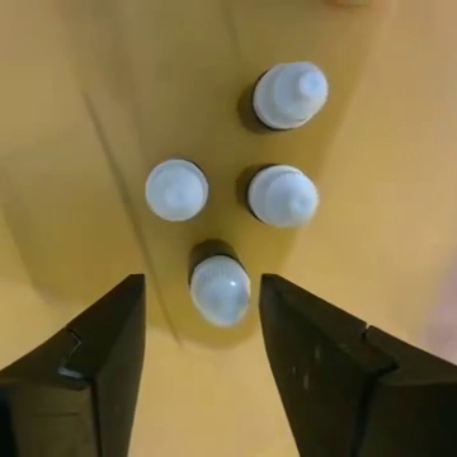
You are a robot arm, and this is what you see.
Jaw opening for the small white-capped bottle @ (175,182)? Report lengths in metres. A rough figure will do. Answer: About 0.02 m, judging by the image.
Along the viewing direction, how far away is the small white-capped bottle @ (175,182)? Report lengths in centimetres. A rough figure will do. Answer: It's about 11 cm away.
